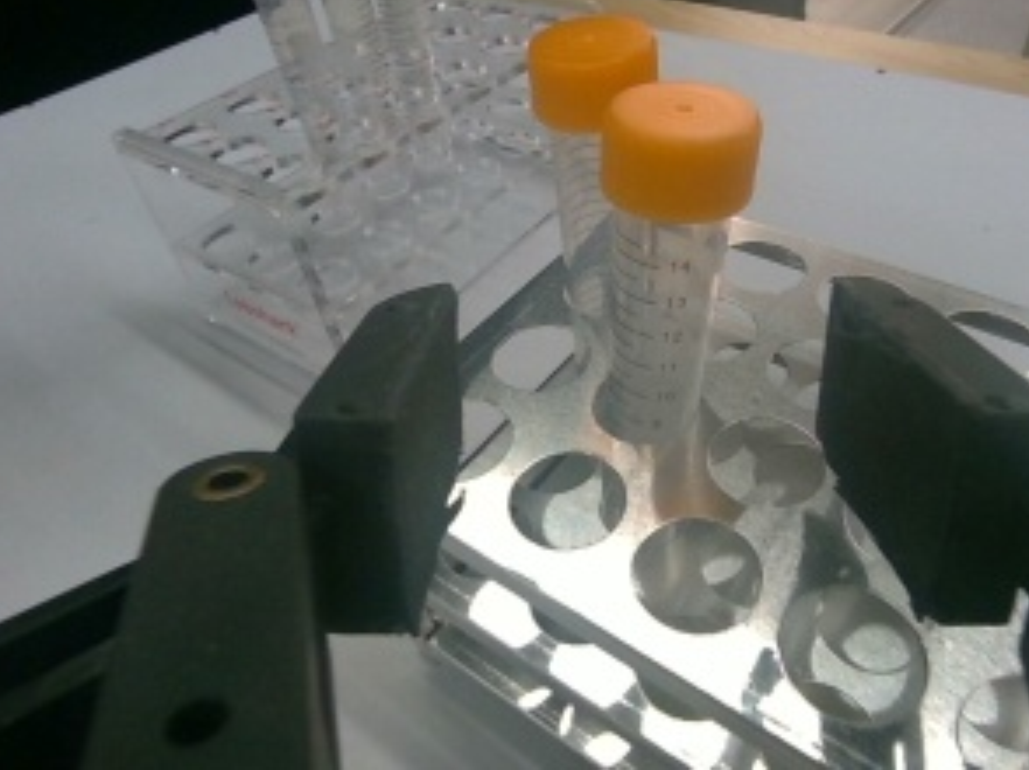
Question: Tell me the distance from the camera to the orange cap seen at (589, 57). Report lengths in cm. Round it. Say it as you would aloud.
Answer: twelve centimetres

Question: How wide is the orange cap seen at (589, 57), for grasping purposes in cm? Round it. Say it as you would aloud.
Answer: two centimetres

